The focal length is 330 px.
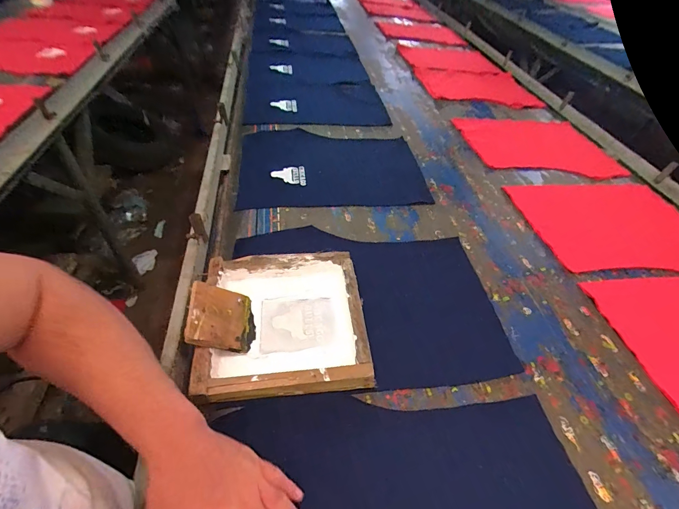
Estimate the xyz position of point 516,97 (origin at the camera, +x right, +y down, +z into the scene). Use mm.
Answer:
(735, -653, 1385)

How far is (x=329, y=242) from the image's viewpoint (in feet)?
2.354

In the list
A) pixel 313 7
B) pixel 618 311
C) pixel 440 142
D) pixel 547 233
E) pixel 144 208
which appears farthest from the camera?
pixel 144 208

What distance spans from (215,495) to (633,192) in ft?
3.885

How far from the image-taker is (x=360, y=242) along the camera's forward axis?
0.722 meters

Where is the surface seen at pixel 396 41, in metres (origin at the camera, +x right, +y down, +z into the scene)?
(0.301, -1.123, 1.750)

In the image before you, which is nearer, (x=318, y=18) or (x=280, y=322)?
(x=280, y=322)

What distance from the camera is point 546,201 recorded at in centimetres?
85.7

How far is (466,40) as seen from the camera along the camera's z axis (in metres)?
1.807

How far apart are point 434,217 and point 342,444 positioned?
52.9 centimetres

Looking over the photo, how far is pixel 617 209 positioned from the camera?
2.864ft

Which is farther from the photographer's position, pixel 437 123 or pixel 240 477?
pixel 437 123

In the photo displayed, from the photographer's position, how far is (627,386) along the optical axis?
1.767ft

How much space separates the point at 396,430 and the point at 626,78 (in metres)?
1.875

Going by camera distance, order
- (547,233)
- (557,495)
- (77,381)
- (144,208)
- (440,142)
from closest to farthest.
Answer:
1. (77,381)
2. (557,495)
3. (547,233)
4. (440,142)
5. (144,208)

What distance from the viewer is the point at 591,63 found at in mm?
1604

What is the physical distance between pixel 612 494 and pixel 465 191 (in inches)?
25.65

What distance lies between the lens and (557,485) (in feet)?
1.464

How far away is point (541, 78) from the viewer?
2.035 meters

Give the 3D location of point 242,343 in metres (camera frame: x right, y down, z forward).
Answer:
(-0.149, 0.136, 0.512)

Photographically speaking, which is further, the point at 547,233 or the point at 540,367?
the point at 547,233

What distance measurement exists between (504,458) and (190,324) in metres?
0.480

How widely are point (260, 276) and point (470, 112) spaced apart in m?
0.978
